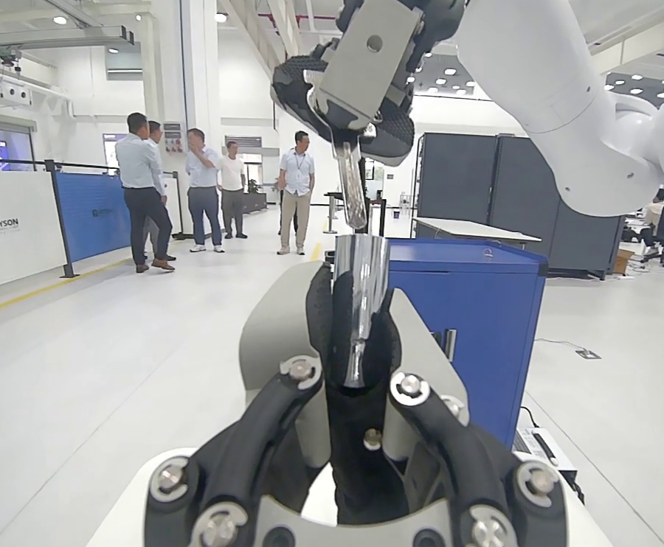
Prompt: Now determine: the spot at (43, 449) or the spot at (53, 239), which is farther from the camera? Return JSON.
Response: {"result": "spot at (53, 239)"}

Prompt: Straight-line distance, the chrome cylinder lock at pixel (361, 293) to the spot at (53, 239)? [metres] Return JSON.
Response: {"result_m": 4.46}

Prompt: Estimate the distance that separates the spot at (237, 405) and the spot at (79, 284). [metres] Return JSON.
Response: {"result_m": 2.85}

